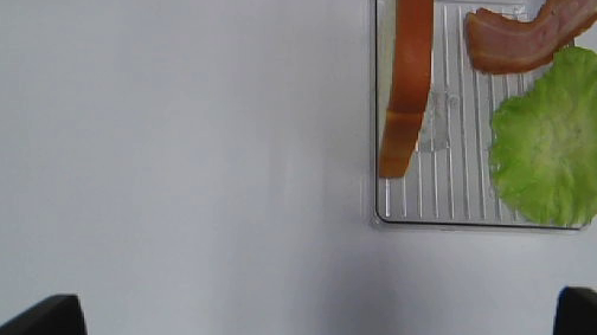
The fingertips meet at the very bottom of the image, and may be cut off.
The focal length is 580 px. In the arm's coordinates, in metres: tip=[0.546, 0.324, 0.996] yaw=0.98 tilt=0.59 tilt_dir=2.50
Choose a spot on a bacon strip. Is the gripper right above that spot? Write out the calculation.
Bacon strip: pixel (502, 44)
Going straight down, the gripper lands at: (294, 318)
Error right in the picture ≈ 0.147 m
Error up in the picture ≈ 0.199 m
Picture right, in the arm's axes = (cos(yaw), sin(yaw)) = (cos(0.98), sin(0.98)) = (0.557, 0.830)
Picture up, in the arm's axes = (-sin(yaw), cos(yaw)) = (-0.830, 0.557)
Move = error right × picture right + error up × picture up = 0.147 × (0.557, 0.830) + 0.199 × (-0.830, 0.557) = (-0.083, 0.233) m
Goal = tip + move = (0.546, 0.324) + (-0.083, 0.233) = (0.463, 0.557) m
Length of the move = √((-0.083)² + 0.233²) = 0.247 m
Lined up (within 0.02 m)? 0.247 ≥ 0.02, so no
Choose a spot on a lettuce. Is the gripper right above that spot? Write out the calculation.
Lettuce: pixel (557, 134)
Going straight down, the gripper lands at: (294, 318)
Error right in the picture ≈ 0.171 m
Error up in the picture ≈ 0.123 m
Picture right, in the arm's axes = (cos(yaw), sin(yaw)) = (cos(0.98), sin(0.98)) = (0.557, 0.830)
Picture up, in the arm's axes = (-sin(yaw), cos(yaw)) = (-0.830, 0.557)
Move = error right × picture right + error up × picture up = 0.171 × (0.557, 0.830) + 0.123 × (-0.830, 0.557) = (-0.007, 0.210) m
Goal = tip + move = (0.546, 0.324) + (-0.007, 0.210) = (0.539, 0.534) m
Length of the move = √((-0.007)² + 0.210²) = 0.210 m
Lined up (within 0.02 m)? 0.210 ≥ 0.02, so no
